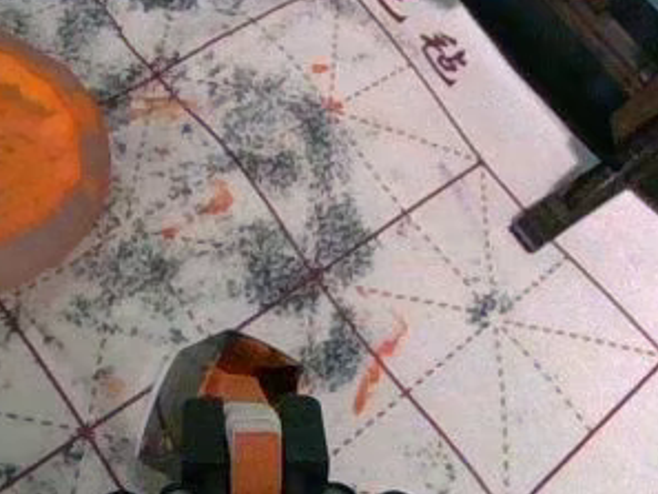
Q: Judge whether point (479, 131) lies more than 7.9 in away from the camera. Answer in JSON.
A: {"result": true}
Q: Point (184, 309) is less than 30 in from camera, true? Answer in JSON.
A: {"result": true}
Q: Estimate, in the real 3D scene, the distance from point (74, 74) to point (479, 131). Use inches. No need to be exact. Answer in JSON.
A: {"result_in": 7}
Q: please estimate depth for point (5, 486)
Use inches. No need to be exact. Answer in JSON.
A: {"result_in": 10}
Q: Please tell me the depth of point (329, 182) as seen from the camera. Use inches. No need to be exact. Answer in JSON.
A: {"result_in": 13}
